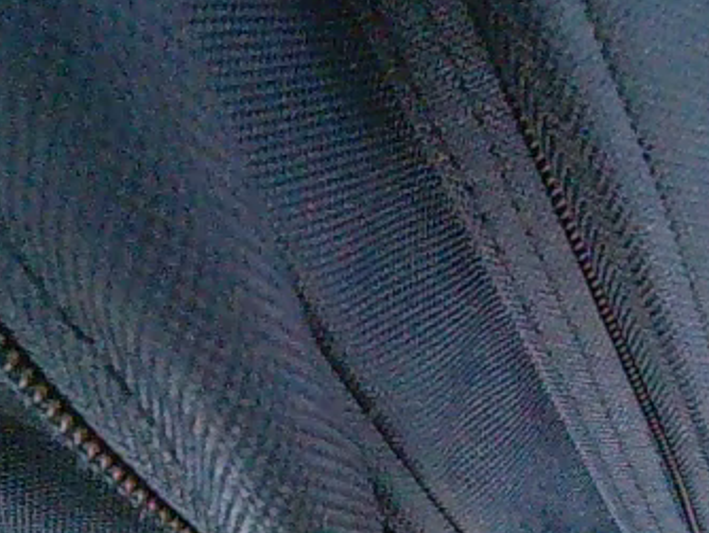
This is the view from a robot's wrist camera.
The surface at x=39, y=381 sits 7 centimeters from the camera.
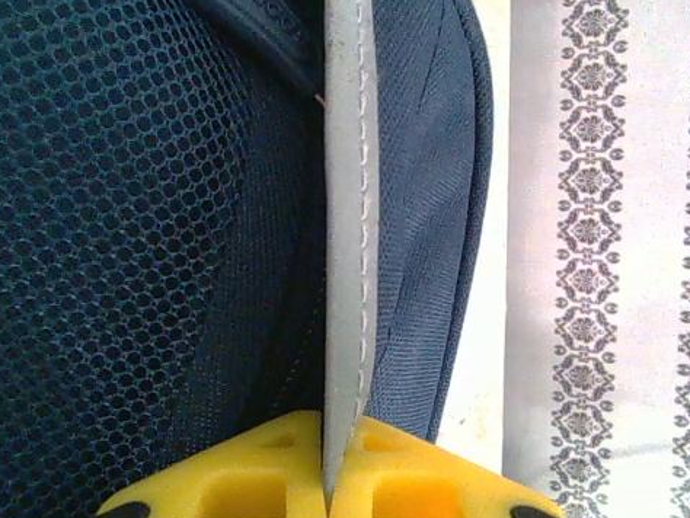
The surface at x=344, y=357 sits 8 centimeters from the camera.
